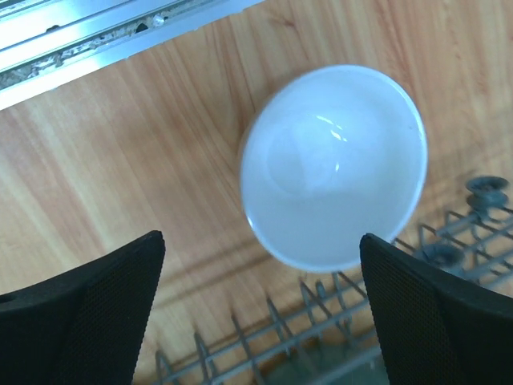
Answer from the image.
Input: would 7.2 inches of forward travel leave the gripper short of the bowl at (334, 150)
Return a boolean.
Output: false
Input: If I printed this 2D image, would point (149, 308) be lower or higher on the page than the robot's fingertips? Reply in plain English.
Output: Point (149, 308) is lower in the 2D image.
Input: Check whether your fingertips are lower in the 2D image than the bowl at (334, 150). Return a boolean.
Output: True.
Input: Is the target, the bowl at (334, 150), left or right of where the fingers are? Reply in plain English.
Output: The bowl at (334, 150) is positioned to the gripper's right.
